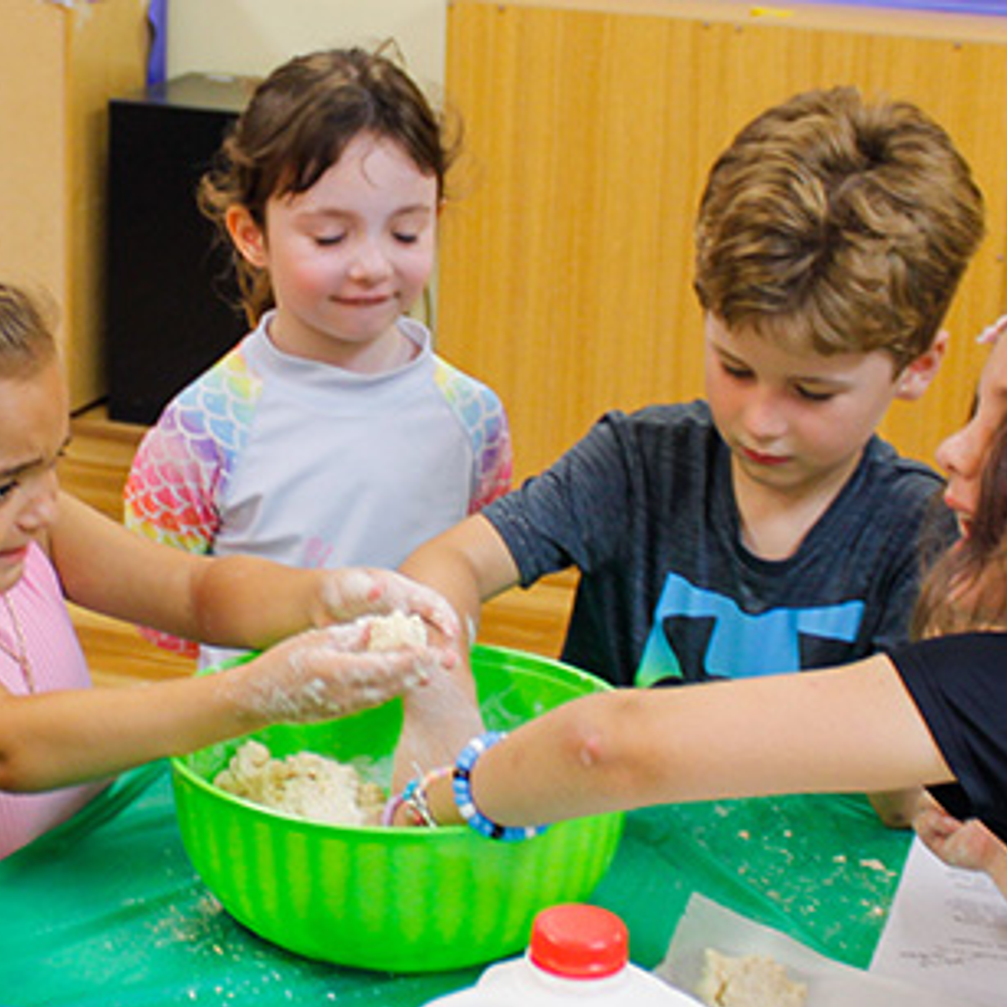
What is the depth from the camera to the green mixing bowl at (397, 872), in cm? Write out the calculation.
Edge pixels: (176, 814), (624, 817)
True size across the line of sight: about 24.3 cm
Size in the image = sqrt((624 - 176)^2 + (817 - 814)^2) = 448 px
Focal length: about 2050 px
Distance = focal length * true size / size in the image = 2050 * 24.3 / 448 = 111.2 cm
